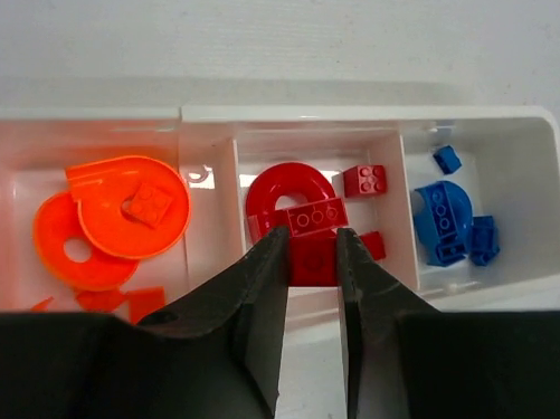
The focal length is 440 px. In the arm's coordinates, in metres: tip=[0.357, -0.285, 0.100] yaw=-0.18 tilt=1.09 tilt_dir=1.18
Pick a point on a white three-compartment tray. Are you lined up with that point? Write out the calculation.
White three-compartment tray: pixel (511, 177)
Where the gripper would land, going straight down: (319, 237)
Error right in the image ≈ 0.146 m
Error up in the image ≈ 0.042 m
Image right, in the arm's axes = (cos(yaw), sin(yaw)) = (cos(-0.18), sin(-0.18)) = (0.984, -0.179)
Image up, in the arm's axes = (-sin(yaw), cos(yaw)) = (0.179, 0.984)
Move = error right · image right + error up · image up = 0.146 · (0.984, -0.179) + 0.042 · (0.179, 0.984) = (0.151, 0.015) m
Target = tip + move = (0.357, -0.285) + (0.151, 0.015) = (0.508, -0.270) m
Distance to move = √(0.151² + 0.015²) = 0.152 m
Lined up (within 0.02 m)? 0.152 ≥ 0.02, so no
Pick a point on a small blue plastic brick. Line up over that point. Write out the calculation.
Small blue plastic brick: pixel (484, 230)
Where the gripper would land, going straight down: (319, 237)
Error right in the image ≈ 0.136 m
Error up in the image ≈ 0.010 m
Image right, in the arm's axes = (cos(yaw), sin(yaw)) = (cos(-0.18), sin(-0.18)) = (0.984, -0.179)
Image up, in the arm's axes = (-sin(yaw), cos(yaw)) = (0.179, 0.984)
Move = error right · image right + error up · image up = 0.136 · (0.984, -0.179) + 0.010 · (0.179, 0.984) = (0.136, -0.015) m
Target = tip + move = (0.357, -0.285) + (0.136, -0.015) = (0.493, -0.300) m
Distance to move = √(0.136² + (-0.015)²) = 0.137 m
Lined up before the move (within 0.02 m)? 0.137 ≥ 0.02, so no
